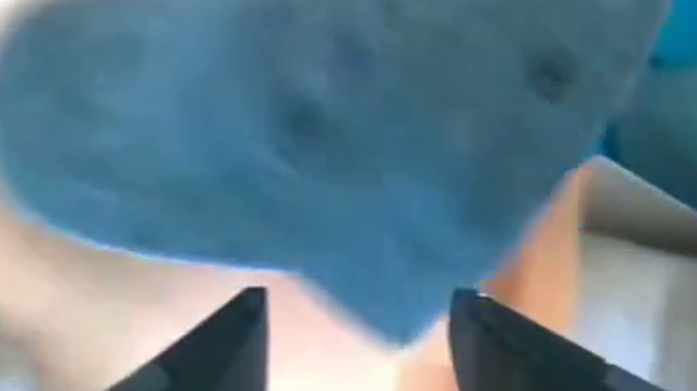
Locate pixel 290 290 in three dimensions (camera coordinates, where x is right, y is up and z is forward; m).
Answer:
(-0.029, -0.047, 0.273)

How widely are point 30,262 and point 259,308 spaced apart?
16.7 centimetres

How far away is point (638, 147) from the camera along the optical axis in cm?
39.4

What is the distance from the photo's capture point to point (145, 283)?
237 millimetres

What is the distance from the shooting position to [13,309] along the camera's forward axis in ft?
0.681

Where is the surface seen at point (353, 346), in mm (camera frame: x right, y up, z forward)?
(2, -77, 284)

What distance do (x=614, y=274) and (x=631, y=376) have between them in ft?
0.916

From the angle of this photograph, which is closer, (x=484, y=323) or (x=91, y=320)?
(x=484, y=323)

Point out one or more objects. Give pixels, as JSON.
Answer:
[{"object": "hat", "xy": [334, 110]}]

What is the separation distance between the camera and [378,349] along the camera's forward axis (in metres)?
0.291

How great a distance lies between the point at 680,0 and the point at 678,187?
0.146 metres

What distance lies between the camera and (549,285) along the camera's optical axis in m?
0.293

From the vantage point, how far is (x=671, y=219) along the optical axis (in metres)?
0.349

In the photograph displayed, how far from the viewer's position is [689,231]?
357mm

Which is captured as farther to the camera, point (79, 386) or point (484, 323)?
point (79, 386)

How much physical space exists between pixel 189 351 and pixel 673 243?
0.375m

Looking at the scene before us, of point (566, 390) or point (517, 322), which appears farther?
point (517, 322)

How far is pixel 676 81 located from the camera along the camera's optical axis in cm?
39.2
